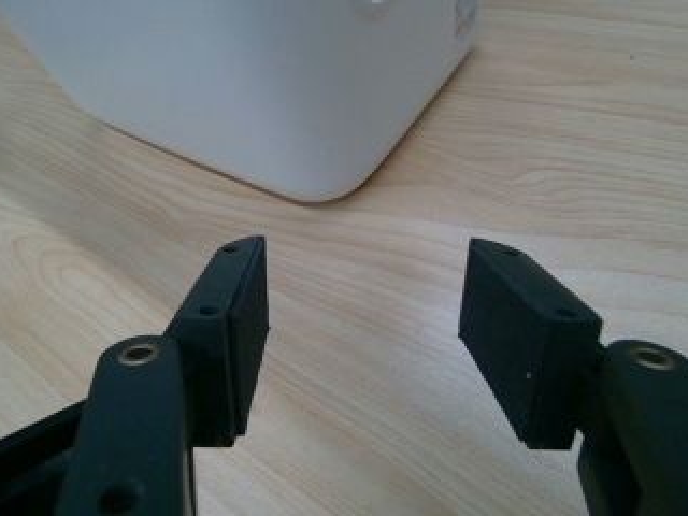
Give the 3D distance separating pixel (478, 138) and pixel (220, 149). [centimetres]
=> 13.1
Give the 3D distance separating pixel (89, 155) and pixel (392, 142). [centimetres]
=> 21.4
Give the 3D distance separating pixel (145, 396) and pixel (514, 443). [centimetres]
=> 13.9
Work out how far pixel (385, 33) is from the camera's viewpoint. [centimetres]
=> 18.7
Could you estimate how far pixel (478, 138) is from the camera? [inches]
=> 9.5
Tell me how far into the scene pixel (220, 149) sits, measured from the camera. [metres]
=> 0.231
